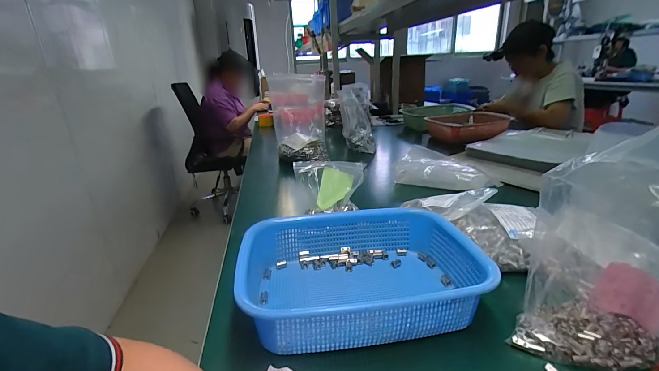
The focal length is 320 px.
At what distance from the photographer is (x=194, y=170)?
2314 mm

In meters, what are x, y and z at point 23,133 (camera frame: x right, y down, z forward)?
(-1.886, -0.322, 1.989)

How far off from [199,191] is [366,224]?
2323 mm

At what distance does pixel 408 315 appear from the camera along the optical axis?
324 mm

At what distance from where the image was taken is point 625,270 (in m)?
0.336

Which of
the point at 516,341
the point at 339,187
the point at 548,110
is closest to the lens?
the point at 516,341

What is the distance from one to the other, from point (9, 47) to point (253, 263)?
6.371 ft

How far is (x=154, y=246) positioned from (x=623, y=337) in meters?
2.788

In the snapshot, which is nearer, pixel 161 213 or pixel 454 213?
pixel 454 213

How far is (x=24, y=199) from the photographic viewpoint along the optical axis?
2144 millimetres

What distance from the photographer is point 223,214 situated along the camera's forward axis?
2507 mm

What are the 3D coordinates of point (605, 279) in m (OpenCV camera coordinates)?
(0.304, 0.104, 0.356)

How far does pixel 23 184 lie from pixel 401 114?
243.5cm

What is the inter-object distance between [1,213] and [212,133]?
141.8 cm

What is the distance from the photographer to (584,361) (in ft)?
1.043

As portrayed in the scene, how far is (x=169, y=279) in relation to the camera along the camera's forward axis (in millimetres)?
2439

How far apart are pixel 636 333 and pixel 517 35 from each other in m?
1.349

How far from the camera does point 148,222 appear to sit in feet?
8.381

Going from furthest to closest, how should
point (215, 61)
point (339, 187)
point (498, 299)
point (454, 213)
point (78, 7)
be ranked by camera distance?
point (215, 61), point (78, 7), point (339, 187), point (454, 213), point (498, 299)

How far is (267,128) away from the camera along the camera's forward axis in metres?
1.619

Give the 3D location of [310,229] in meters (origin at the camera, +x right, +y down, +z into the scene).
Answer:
(-0.028, 0.066, 0.485)

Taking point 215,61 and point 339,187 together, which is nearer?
point 339,187

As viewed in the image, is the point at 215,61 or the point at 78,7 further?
the point at 215,61
